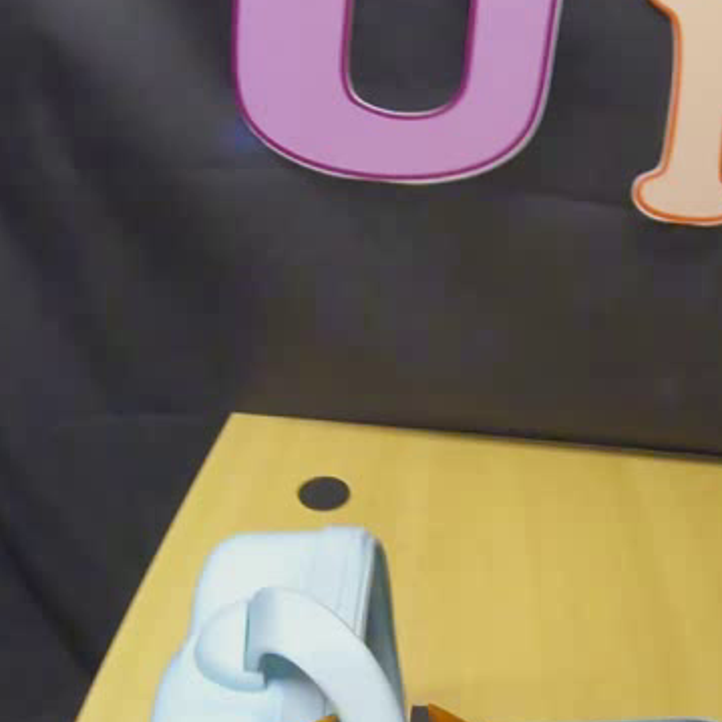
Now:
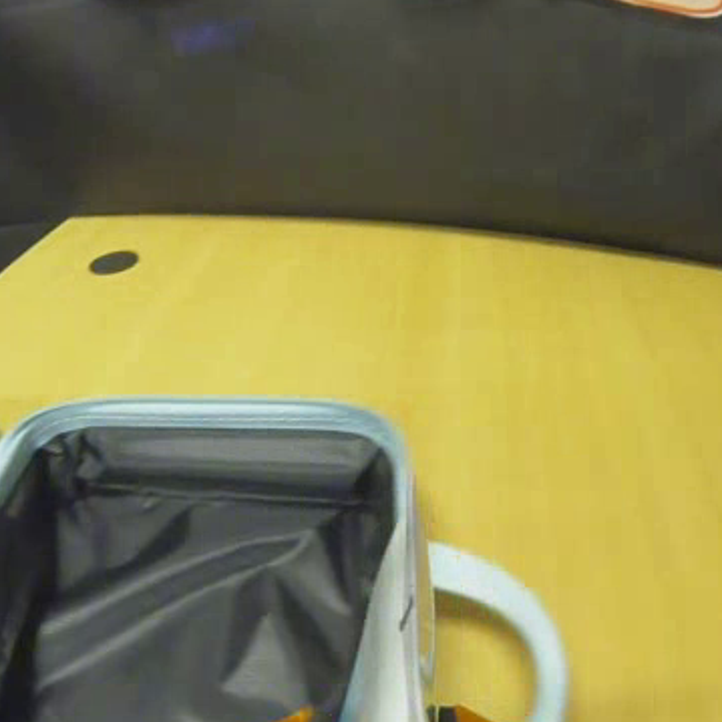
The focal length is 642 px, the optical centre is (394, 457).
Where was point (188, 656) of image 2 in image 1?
out of view
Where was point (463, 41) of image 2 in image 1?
[680, 279]
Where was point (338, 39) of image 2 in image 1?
[568, 268]
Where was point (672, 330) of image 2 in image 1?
out of view
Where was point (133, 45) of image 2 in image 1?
[345, 242]
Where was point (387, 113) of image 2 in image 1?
[598, 344]
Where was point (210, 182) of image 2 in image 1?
[408, 394]
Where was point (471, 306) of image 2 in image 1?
[680, 545]
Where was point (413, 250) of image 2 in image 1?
[608, 475]
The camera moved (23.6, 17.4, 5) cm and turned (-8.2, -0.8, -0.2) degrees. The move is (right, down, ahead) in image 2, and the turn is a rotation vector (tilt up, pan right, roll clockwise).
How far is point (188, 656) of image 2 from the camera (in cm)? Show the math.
In image 1: out of view, so can't triangulate
Depth by eye: about 30.4 cm
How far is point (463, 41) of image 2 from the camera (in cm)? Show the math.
In image 1: (680, 279)
Lens distortion: too large to triangulate
Depth by eye: about 50.5 cm
